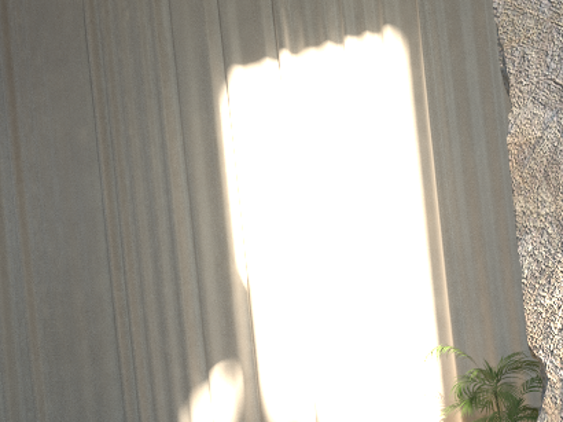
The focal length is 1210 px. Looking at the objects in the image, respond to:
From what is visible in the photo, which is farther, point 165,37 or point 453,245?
point 165,37

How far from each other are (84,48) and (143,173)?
153 centimetres

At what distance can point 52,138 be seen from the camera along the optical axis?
13.1 meters

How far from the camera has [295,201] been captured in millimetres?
11843

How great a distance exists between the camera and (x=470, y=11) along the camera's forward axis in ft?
37.5

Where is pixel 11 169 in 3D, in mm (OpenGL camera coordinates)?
(-2950, 462, -13270)

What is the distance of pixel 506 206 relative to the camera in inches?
435

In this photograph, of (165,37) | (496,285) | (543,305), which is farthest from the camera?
(165,37)

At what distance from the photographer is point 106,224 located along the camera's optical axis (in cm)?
1270

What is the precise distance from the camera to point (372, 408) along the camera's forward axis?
37.4 ft

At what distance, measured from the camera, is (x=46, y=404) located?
509 inches

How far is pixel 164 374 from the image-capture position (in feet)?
40.5

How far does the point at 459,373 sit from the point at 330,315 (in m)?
1.39

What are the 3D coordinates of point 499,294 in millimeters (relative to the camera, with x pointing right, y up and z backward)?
(1923, -759, -11019)

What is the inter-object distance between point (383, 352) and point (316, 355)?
2.15ft

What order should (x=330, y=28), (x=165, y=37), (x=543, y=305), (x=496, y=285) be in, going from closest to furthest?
(x=543, y=305)
(x=496, y=285)
(x=330, y=28)
(x=165, y=37)

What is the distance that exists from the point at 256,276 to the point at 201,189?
109 centimetres

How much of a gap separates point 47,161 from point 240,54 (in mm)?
2471

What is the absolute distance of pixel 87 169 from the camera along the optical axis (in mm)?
12924

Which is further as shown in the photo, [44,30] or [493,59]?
[44,30]

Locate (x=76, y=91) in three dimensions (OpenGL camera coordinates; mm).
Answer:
(-2184, 1259, -13071)

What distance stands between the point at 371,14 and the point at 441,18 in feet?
2.22

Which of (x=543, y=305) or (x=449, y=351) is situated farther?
(x=449, y=351)
